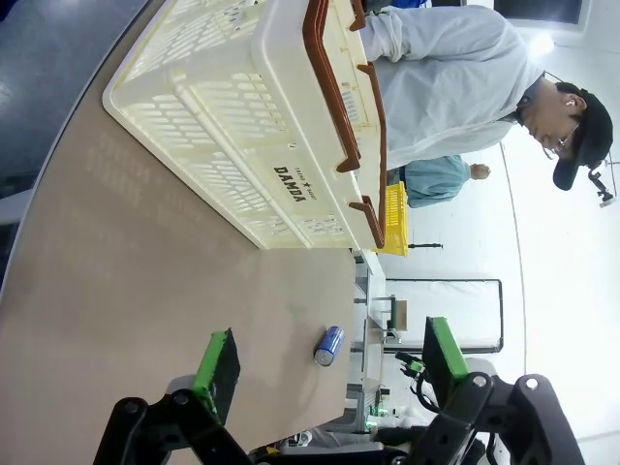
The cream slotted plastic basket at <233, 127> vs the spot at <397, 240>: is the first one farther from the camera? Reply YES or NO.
NO

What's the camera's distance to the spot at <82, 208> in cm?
25.9

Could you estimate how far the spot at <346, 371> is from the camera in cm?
118.0

